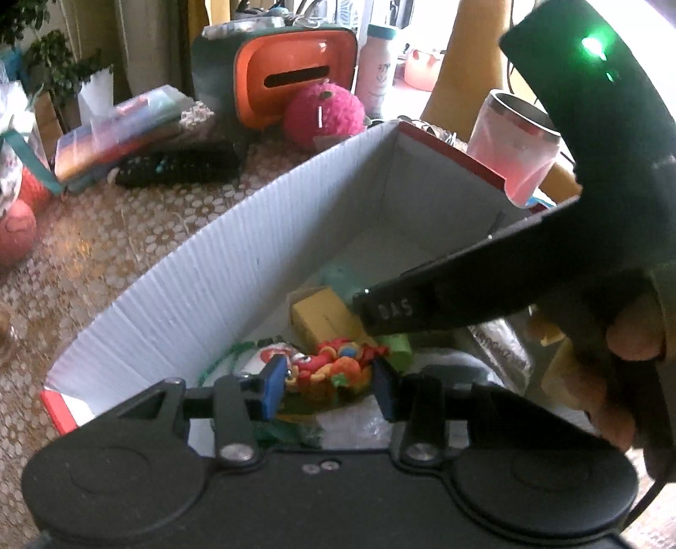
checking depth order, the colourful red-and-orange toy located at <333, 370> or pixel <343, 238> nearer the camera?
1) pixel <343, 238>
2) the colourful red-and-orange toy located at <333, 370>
2)
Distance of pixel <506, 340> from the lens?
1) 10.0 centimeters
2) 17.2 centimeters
2)
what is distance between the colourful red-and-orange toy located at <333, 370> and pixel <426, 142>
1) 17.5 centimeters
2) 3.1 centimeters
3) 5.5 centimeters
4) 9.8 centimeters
1)
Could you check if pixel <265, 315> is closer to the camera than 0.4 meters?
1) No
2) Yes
2)
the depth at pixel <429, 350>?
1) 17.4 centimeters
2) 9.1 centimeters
1)
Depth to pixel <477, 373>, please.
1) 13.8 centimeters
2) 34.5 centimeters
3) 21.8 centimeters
1)
